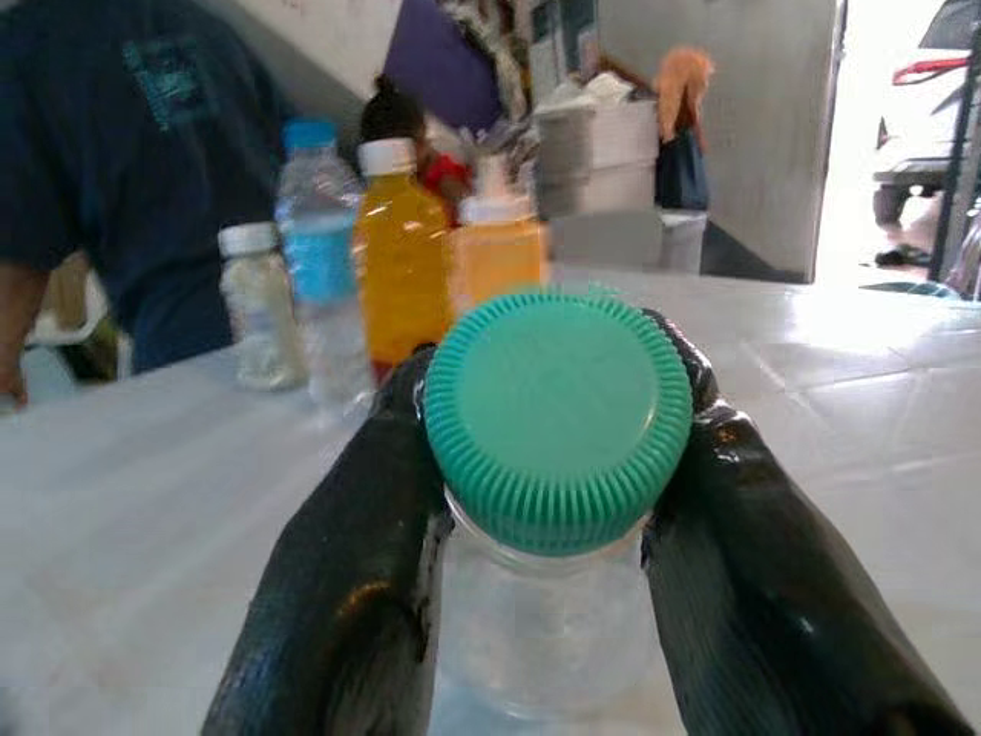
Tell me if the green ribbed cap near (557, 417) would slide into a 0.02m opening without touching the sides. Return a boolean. false
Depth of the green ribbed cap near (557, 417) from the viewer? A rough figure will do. Its depth is about 7cm.
